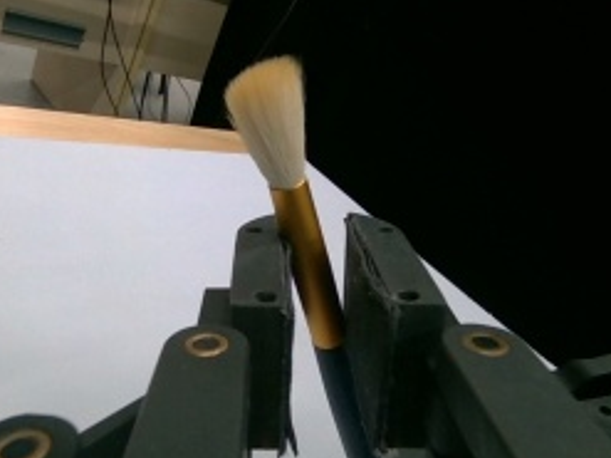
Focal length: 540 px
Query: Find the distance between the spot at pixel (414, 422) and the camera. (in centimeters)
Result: 8.2 cm
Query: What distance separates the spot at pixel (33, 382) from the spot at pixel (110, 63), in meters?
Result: 1.474 m
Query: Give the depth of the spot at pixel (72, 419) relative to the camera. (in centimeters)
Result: 21.8 cm
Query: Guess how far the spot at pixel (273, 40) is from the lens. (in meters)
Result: 1.422 m
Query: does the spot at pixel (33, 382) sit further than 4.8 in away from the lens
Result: yes
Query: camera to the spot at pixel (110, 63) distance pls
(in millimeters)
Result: 1516 mm
